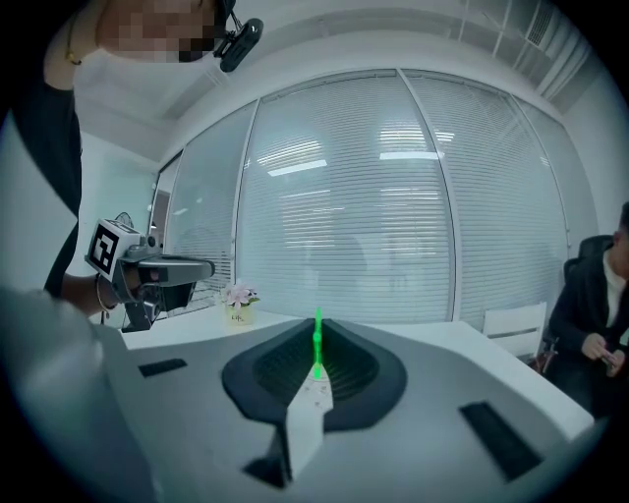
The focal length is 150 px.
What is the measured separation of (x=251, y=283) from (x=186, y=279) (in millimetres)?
629

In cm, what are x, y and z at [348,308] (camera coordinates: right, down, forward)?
(13.8, 25.9, 60.9)

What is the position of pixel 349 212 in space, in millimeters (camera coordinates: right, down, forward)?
(144, -161, 630)

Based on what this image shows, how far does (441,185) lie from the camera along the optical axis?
1.687 feet

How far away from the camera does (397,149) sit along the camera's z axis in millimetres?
576

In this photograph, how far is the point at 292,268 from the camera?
2.253 ft

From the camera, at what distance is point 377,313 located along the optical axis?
57.4 cm

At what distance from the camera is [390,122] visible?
58.6 centimetres

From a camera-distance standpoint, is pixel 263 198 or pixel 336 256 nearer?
pixel 336 256

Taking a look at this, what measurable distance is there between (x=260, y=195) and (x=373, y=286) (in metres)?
0.728

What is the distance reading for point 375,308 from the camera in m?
0.579

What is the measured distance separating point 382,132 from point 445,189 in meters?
0.414

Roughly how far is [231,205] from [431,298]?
1146mm

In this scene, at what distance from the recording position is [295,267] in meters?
0.684

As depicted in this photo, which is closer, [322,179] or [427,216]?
[427,216]

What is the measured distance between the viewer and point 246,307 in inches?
20.95

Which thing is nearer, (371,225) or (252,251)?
(371,225)

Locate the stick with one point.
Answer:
(317, 347)
